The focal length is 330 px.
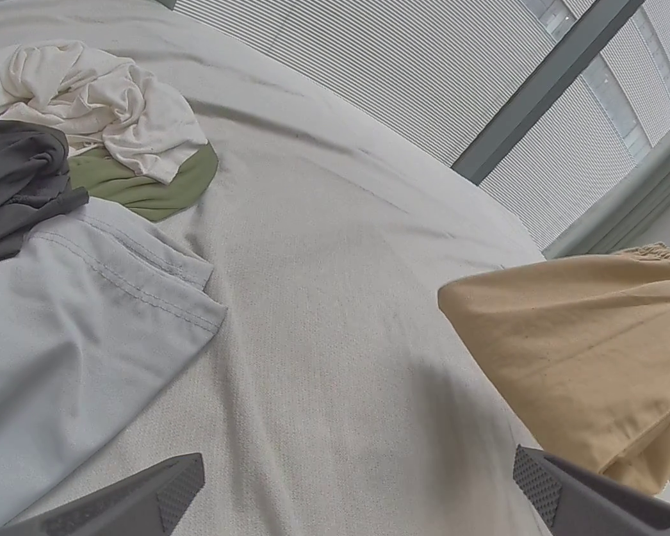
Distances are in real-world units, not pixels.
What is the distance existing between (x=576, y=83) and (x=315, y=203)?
4.557 ft

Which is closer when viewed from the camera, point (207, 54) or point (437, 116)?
point (207, 54)

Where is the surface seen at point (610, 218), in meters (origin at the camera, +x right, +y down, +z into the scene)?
(1.443, -0.284, 1.411)

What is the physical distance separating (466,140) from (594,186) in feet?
2.482

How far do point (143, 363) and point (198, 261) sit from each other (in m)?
0.101

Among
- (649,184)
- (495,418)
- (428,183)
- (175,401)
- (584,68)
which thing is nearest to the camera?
(175,401)

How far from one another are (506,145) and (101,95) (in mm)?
1444

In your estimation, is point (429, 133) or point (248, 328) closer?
point (248, 328)

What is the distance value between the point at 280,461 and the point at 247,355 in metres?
0.084

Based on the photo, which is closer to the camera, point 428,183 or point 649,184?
point 428,183

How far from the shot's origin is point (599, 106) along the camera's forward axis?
113.1cm

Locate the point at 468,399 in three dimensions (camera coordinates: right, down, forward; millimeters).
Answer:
(157, 154, 354)

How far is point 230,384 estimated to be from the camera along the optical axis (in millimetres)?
225

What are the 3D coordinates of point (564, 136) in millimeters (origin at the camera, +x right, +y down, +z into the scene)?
(1021, -611, 1242)

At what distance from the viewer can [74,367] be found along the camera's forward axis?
0.154m

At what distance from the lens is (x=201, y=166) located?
1.170 ft

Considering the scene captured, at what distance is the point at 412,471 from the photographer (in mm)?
252

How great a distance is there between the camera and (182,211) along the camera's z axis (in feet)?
1.044

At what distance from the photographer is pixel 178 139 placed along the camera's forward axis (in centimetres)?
33.6

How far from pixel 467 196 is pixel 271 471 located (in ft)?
3.519

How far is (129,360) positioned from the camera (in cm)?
18.6

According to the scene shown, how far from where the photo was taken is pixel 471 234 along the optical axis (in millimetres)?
771

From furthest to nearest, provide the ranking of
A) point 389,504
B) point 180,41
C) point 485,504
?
point 180,41
point 485,504
point 389,504
